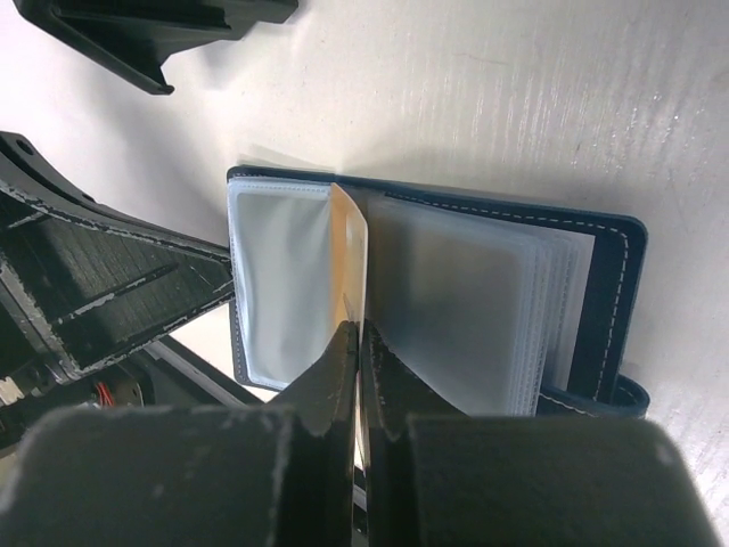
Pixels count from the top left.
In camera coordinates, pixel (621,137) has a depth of 11.0 cm.
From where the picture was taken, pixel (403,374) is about 9.8 cm away.
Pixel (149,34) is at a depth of 14.7 cm.
